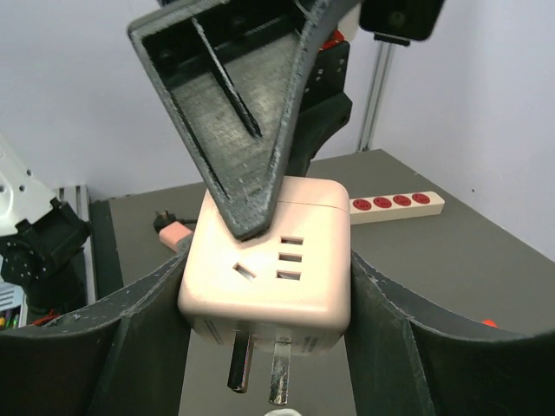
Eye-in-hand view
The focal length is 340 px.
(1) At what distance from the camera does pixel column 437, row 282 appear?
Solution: 21.6in
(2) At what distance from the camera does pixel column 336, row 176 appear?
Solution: 31.8in
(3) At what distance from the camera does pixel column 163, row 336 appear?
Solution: 3.8in
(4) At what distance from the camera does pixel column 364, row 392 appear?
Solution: 4.1in
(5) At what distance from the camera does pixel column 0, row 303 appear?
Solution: 18.1in
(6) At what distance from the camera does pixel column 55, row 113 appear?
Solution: 24.4in
